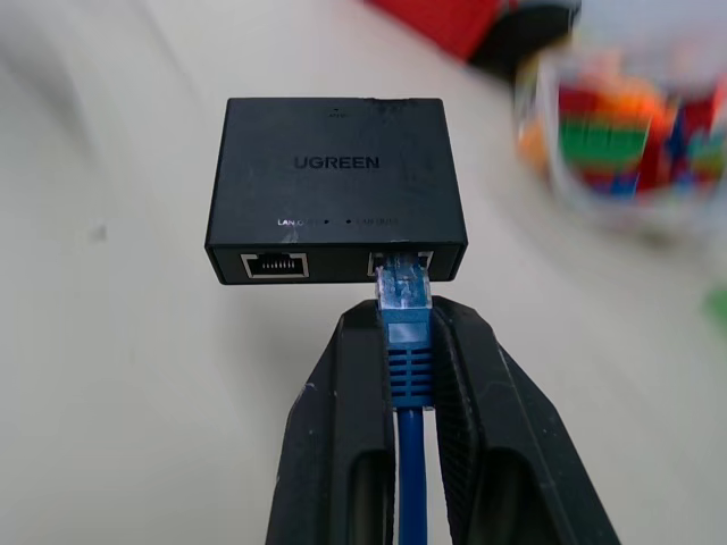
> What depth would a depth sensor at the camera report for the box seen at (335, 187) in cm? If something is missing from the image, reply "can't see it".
I'd say 10.1cm.
